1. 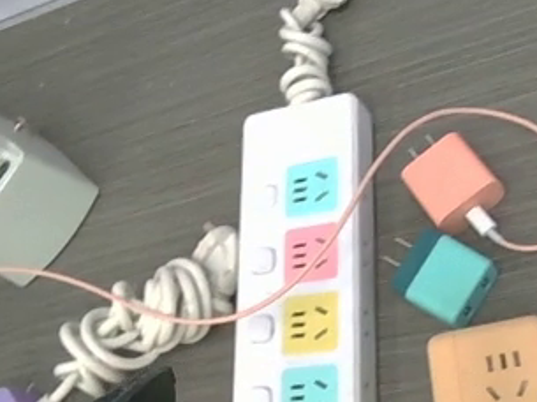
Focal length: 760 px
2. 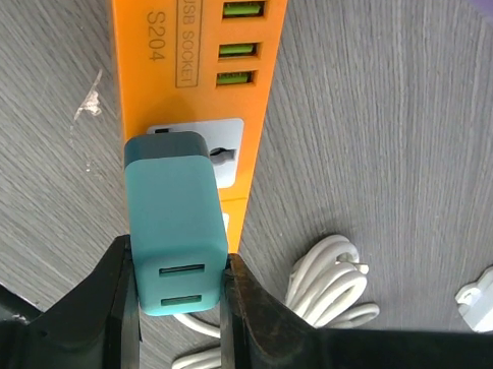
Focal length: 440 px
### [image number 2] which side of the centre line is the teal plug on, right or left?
left

